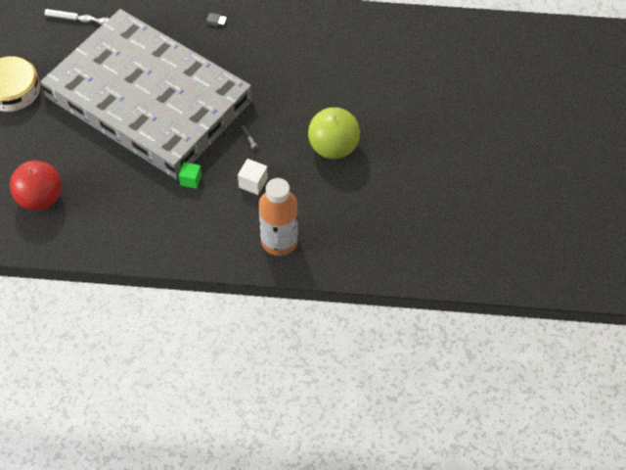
Q1. For the cube at pixel 252,176 and the spot at pixel 73,370, which is farther from the camera?
A1. The spot at pixel 73,370

Q2. Which of these two is further from the camera: the spot at pixel 209,318, the spot at pixel 171,108?
A2. The spot at pixel 209,318

Q3. So how far away from us is the box at pixel 148,92 in this picture?
A3. Approximately 1.62 m

Q4. Hey, which is nearer the camera, the spot at pixel 482,466 or the spot at pixel 235,84?
A4. The spot at pixel 235,84

